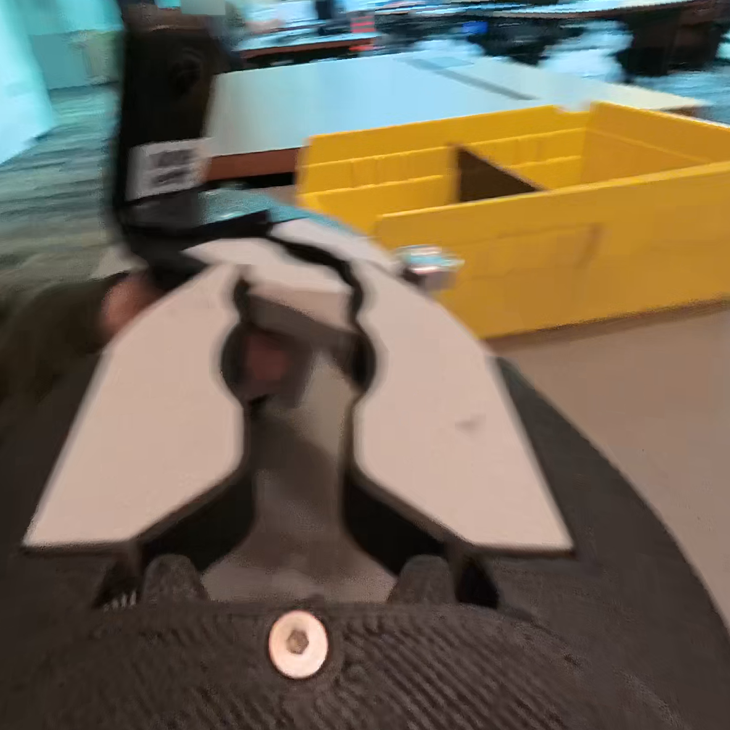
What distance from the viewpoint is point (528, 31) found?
323.9cm

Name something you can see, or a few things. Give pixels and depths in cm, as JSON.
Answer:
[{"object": "yellow divided bin", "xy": [571, 237], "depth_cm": 30.4}, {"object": "nut", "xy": [431, 266], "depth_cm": 16.2}]

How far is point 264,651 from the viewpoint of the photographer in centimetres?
5.3

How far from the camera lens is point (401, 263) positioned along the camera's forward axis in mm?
172

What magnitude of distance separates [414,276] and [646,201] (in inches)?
8.37

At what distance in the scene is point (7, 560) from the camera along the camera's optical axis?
5.9 centimetres

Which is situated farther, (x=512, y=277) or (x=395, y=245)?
(x=512, y=277)

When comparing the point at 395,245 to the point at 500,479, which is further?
the point at 395,245

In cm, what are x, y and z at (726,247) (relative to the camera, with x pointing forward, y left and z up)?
(34.6, -22.7, 8.0)

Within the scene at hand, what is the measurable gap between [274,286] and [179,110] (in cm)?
10.4

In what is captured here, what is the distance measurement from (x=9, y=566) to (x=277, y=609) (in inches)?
1.32

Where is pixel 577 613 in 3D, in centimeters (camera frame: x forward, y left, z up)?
(6.5, -2.3, -2.7)

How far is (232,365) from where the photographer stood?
0.10m

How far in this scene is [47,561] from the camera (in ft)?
0.20

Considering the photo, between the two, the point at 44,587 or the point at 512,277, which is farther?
the point at 512,277

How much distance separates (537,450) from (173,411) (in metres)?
0.06

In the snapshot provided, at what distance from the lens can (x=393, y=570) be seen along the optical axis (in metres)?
0.08

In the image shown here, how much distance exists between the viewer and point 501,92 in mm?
845
